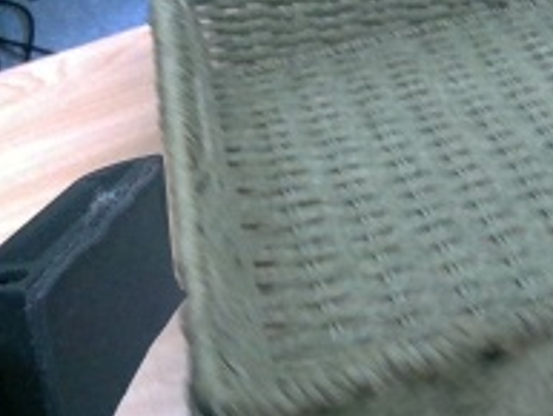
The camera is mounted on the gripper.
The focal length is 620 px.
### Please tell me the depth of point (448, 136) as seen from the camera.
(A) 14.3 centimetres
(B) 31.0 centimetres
B

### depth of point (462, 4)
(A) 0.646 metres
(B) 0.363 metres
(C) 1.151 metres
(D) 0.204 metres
B

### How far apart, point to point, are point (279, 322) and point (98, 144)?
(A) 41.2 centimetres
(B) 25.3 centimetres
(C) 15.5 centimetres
C

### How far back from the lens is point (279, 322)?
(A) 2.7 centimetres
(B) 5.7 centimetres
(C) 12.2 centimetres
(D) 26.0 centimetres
D

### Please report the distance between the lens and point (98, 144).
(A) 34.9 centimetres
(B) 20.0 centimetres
A

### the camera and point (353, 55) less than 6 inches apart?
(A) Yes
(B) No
B

